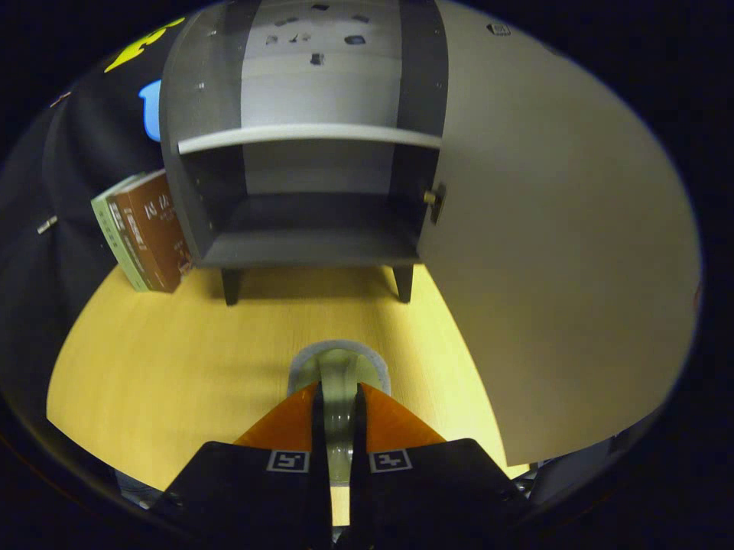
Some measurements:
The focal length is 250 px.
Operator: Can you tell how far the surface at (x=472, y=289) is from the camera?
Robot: 23.7 cm
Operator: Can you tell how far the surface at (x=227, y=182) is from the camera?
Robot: 36.9 cm
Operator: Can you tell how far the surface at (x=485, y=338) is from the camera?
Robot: 21.3 cm
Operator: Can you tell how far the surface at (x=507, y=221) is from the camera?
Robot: 18.2 cm
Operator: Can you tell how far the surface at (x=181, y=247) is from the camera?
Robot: 39.7 cm
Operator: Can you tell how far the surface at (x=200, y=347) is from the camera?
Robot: 30.4 cm
